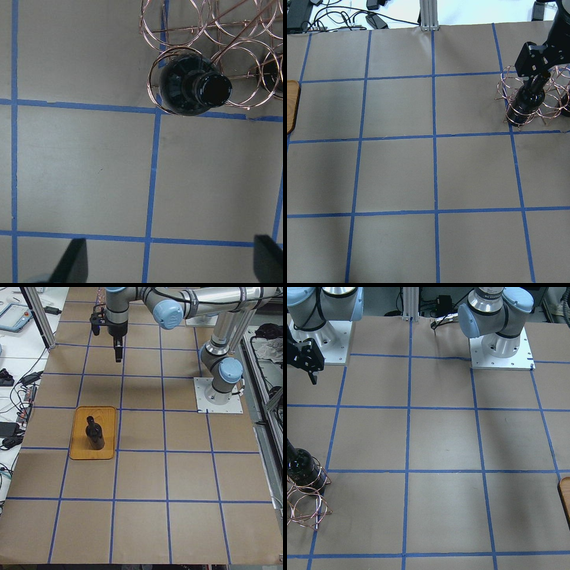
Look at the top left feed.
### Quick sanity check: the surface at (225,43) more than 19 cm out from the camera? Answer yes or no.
Yes.

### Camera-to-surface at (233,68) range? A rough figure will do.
46 cm.

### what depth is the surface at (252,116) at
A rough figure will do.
47 cm.

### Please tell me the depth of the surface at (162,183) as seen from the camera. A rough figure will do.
49 cm.

